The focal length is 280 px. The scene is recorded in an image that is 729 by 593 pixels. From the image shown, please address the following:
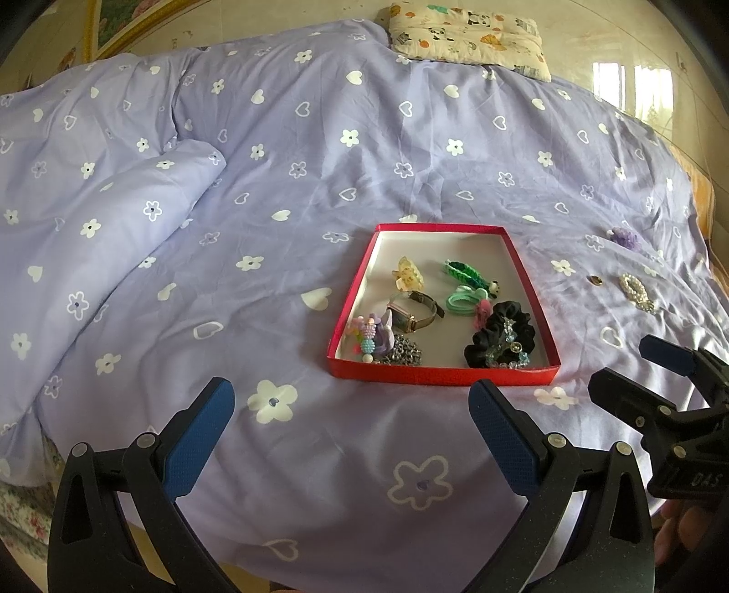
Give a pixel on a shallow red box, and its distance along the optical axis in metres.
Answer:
(437, 376), 0.218 metres

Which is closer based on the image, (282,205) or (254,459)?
(254,459)

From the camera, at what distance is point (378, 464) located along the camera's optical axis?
0.16 meters

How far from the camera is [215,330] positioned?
0.30 metres

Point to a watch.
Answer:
[412,313]

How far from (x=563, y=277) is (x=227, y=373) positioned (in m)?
0.45

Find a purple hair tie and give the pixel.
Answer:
(627, 237)

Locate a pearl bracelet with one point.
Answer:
(635,289)

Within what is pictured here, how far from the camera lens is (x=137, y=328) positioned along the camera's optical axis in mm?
299

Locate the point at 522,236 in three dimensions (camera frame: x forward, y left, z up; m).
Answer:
(0.410, -0.294, 0.110)

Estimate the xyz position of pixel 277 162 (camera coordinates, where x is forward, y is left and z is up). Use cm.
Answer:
(59.3, 17.4, 32.6)

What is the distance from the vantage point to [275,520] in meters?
0.14

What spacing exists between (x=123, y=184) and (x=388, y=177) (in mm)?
571

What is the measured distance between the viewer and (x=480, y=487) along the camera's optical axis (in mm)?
134

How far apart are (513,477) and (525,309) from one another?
259 millimetres

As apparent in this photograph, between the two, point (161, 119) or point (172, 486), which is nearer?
point (172, 486)

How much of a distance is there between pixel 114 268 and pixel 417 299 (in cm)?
49.4

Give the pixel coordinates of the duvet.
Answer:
(114,219)

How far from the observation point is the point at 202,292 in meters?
0.36

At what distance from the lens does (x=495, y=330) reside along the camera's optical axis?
0.24m

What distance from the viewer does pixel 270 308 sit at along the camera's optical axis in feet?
1.07

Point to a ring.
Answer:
(595, 279)
